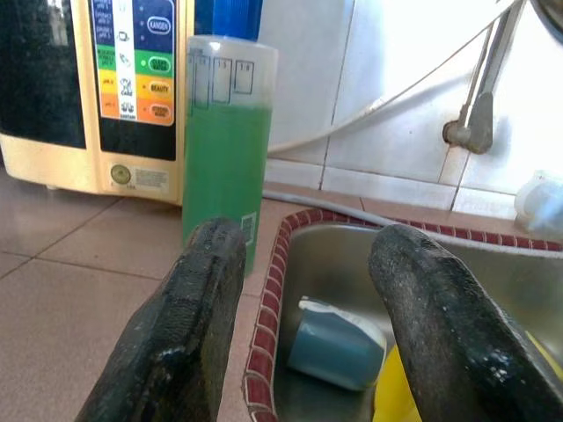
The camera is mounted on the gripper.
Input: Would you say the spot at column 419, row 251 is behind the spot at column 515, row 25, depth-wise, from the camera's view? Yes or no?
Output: No
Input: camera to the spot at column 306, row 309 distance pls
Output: Its depth is about 38.0 cm.
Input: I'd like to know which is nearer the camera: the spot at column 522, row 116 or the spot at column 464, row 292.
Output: The spot at column 464, row 292 is nearer the lens.
